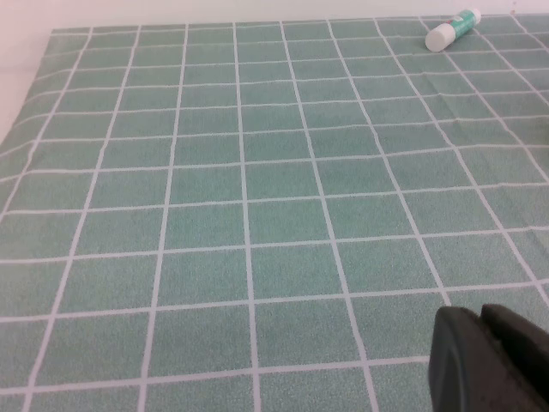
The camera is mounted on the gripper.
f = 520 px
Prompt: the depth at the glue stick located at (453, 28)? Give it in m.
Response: approx. 0.493 m

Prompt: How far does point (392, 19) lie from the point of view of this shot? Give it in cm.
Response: approx. 56.0 cm

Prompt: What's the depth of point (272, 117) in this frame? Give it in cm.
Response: approx. 40.1 cm

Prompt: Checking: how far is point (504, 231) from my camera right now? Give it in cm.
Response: approx. 29.6 cm

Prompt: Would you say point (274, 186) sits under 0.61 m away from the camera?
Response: yep

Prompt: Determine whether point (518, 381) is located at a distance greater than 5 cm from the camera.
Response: yep

